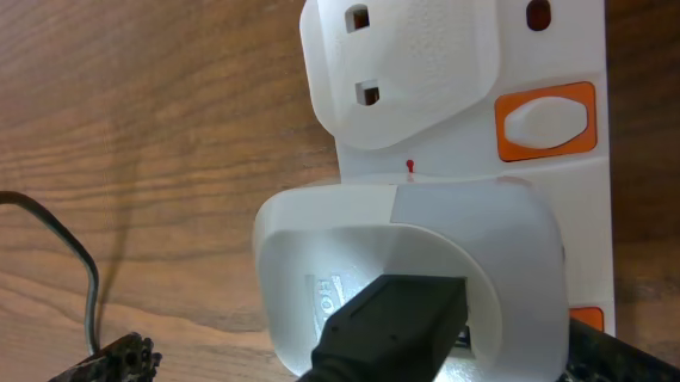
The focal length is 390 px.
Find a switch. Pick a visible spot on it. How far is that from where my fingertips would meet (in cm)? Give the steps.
Where the fingertips would meet: pixel (327, 355), depth: about 9.5 cm
Switch: pixel (548, 121), depth: about 8.7 cm
Ahead = object depth - fingertip depth = 8.7 - 9.5 = -0.8 cm
Right of the fingertips: about 5.0 cm
Down from the fingertips: about -5.6 cm
Total distance = sqrt(ahead^2 + right^2 + down^2) = sqrt((-0.8)^2 + 5.0^2 + (-5.6)^2) = 7.5 cm
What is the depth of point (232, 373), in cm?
19.2
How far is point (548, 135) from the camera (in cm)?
8.8
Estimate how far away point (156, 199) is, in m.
0.187
